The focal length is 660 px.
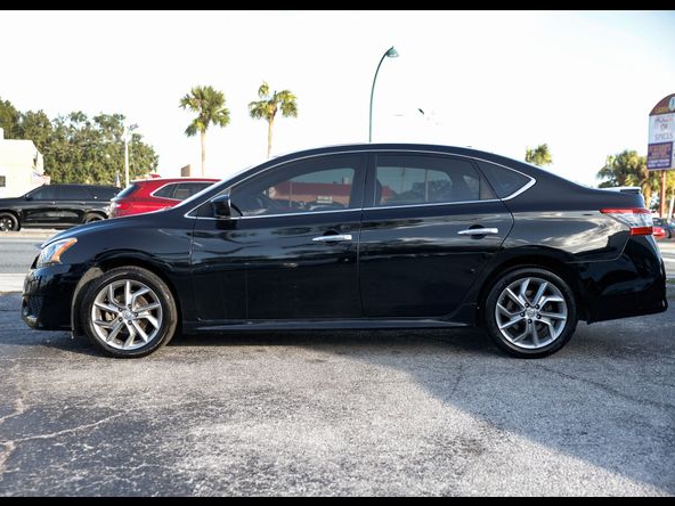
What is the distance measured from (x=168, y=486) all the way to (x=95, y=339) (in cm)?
258

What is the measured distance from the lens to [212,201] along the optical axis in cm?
513

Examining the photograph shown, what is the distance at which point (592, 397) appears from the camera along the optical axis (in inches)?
158

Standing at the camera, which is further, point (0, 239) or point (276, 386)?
point (0, 239)

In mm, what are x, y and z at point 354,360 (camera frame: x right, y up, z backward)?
(124, -807, -4964)

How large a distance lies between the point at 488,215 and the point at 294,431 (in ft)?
8.35

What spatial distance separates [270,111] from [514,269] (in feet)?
133

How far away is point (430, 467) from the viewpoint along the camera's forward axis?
2.91 meters

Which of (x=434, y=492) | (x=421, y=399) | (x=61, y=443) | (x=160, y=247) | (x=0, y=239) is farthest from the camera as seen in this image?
(x=0, y=239)

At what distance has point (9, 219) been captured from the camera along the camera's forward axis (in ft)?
75.5

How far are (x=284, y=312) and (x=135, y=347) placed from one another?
1.15m

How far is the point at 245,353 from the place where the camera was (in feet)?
17.0

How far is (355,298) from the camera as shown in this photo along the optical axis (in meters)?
5.04

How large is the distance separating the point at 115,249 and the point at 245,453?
8.29 feet

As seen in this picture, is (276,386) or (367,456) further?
(276,386)

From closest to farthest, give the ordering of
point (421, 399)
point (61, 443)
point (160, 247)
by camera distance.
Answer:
point (61, 443) < point (421, 399) < point (160, 247)

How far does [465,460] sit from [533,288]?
2.43 meters

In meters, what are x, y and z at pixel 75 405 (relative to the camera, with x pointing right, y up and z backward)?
(-1.52, -0.88, -3.83)

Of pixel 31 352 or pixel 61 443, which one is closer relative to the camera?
pixel 61 443

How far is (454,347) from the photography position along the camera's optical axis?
5494 mm

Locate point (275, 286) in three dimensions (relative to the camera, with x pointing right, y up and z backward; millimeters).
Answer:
(-471, -255, -5020)

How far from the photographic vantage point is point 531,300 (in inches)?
201

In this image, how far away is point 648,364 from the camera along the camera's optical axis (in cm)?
491
